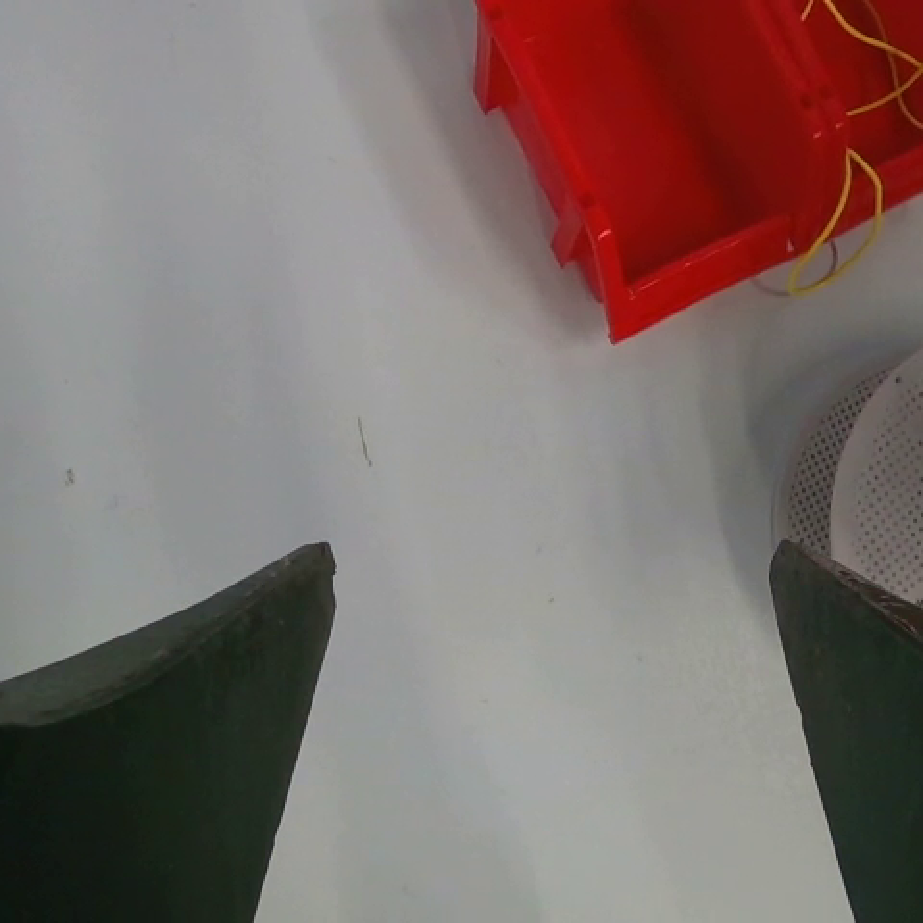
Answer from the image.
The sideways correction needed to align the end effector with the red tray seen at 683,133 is 69 mm to the right.
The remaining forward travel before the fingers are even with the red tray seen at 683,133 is 313 mm.
